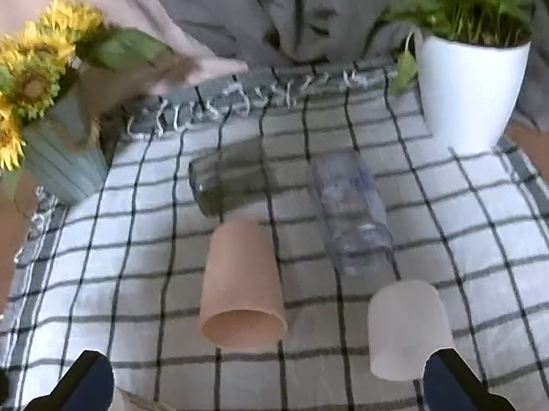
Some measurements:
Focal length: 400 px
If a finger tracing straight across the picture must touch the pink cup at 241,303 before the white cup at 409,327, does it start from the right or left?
left
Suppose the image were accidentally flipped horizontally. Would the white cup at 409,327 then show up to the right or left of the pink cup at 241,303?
left
